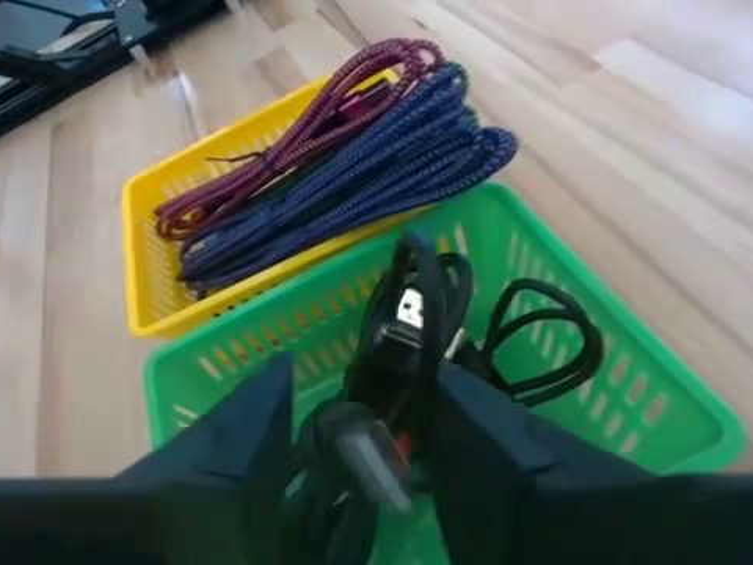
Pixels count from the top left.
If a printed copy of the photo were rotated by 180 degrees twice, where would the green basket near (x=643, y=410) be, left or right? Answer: right
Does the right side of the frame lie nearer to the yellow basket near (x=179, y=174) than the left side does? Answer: no
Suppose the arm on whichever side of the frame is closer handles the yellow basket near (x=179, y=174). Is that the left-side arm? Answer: yes
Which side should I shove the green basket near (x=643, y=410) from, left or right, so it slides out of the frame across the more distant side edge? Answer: right
